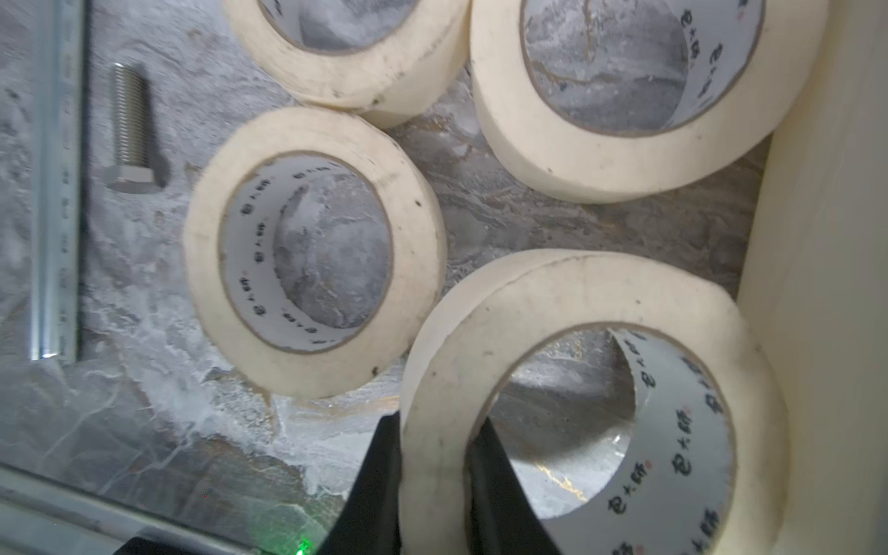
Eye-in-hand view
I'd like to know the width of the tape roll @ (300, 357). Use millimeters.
Probably around 113 millimeters.
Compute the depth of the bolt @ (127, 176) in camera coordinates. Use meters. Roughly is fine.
0.16 meters from the camera.
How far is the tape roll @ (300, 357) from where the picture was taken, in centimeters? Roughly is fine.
Looks like 13 centimeters.
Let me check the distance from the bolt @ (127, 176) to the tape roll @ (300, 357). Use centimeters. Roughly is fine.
Roughly 13 centimeters.
